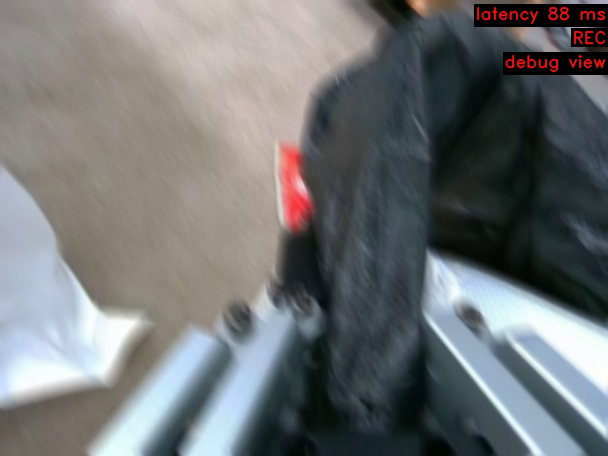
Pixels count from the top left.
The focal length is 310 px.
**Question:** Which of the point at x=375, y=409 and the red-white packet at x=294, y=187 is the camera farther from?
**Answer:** The red-white packet at x=294, y=187.

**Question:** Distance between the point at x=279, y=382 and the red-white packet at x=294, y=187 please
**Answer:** 57.4cm.

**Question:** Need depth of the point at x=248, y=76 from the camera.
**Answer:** 80.2cm.

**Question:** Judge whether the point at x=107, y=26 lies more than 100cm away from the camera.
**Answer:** No.

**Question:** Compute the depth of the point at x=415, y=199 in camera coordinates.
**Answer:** 9.3cm.

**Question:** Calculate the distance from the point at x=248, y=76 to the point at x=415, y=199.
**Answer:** 78.7cm.

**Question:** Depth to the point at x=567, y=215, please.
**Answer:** 17.6cm.

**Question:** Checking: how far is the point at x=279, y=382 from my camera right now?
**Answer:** 7.9cm.

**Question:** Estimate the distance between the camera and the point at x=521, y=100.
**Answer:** 16.5cm.

